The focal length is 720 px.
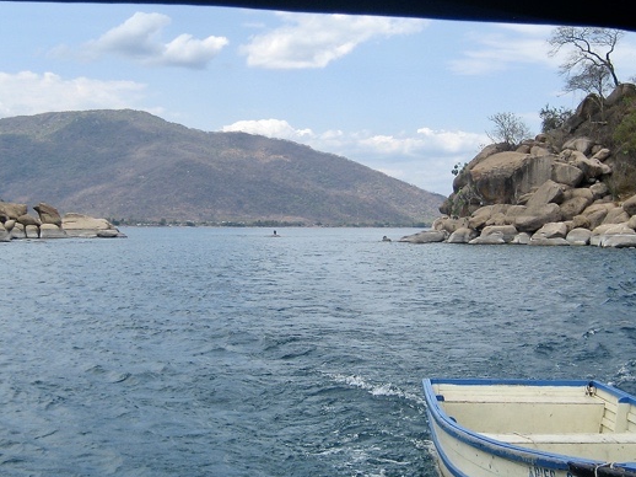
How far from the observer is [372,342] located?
69.2 feet

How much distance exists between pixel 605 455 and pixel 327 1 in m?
7.97

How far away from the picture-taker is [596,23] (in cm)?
270

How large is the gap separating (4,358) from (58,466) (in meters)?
8.51

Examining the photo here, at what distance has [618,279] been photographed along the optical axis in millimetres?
34642

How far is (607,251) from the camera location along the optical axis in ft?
167

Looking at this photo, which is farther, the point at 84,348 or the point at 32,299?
the point at 32,299

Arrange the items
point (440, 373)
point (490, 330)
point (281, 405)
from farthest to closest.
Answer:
point (490, 330)
point (440, 373)
point (281, 405)

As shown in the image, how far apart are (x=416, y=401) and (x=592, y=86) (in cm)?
7184

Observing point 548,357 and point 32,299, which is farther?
point 32,299

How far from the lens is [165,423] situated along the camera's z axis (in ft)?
43.4

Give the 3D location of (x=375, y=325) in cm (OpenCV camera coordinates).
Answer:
(187, 285, 2425)

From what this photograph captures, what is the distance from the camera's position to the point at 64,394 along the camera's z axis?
49.4 ft

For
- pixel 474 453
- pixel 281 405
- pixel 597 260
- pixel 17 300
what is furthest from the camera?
pixel 597 260

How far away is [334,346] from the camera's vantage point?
2061 cm

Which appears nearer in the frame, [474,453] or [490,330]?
[474,453]

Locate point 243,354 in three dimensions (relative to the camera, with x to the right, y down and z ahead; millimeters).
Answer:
(-2002, 3103, 19408)

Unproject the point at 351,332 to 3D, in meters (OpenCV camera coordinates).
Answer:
(1.04, 2.93, 22.89)

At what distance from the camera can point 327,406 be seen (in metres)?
14.5

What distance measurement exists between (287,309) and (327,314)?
218cm

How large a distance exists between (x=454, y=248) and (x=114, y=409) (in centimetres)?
5462

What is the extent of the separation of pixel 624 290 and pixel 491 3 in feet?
101

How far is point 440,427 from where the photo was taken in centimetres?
969
